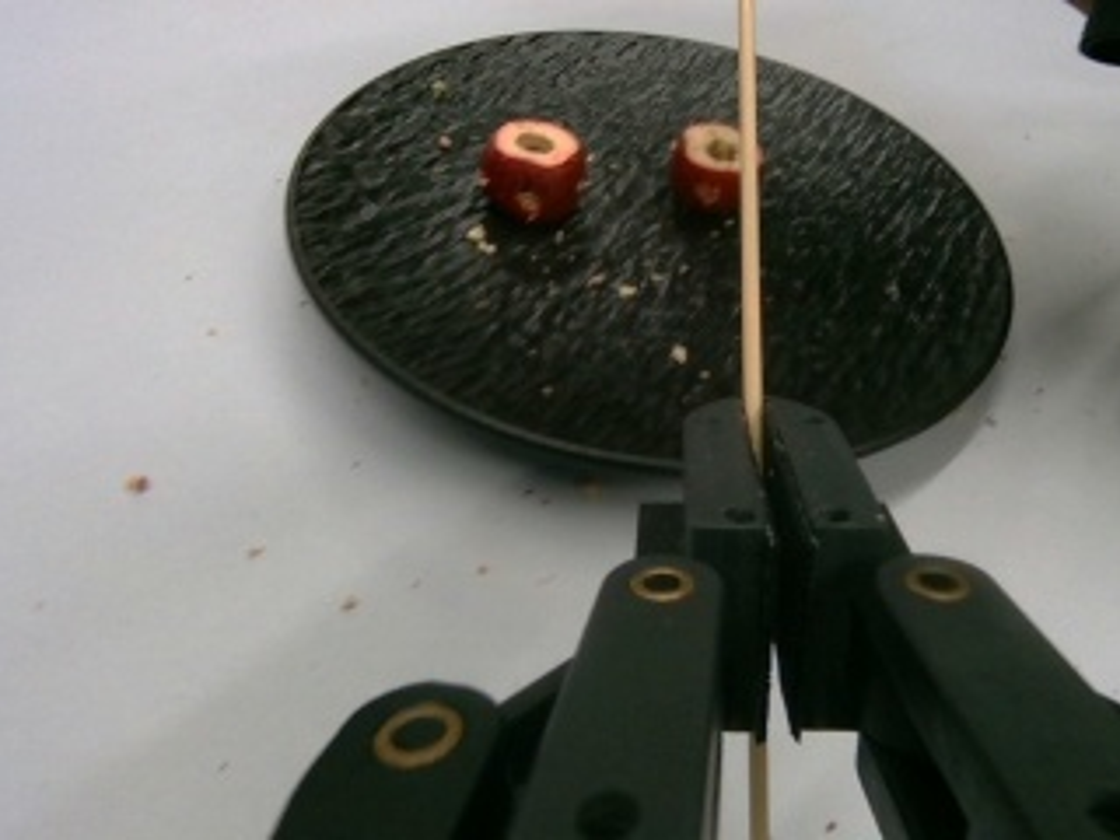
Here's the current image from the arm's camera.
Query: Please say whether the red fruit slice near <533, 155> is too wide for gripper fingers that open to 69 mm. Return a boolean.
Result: False
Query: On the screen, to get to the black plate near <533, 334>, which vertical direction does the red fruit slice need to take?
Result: Down
